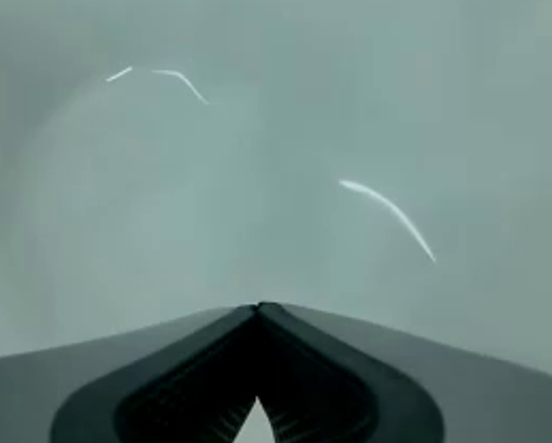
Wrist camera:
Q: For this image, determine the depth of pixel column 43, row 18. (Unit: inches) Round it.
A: ~19 inches
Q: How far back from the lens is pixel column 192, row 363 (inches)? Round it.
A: ~3 inches
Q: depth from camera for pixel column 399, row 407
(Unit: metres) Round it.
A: ~0.06 metres
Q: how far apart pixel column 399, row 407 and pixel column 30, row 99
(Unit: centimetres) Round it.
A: ~79 centimetres
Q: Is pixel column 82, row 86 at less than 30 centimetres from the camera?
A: no
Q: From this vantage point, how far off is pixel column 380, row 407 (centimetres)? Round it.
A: ~6 centimetres
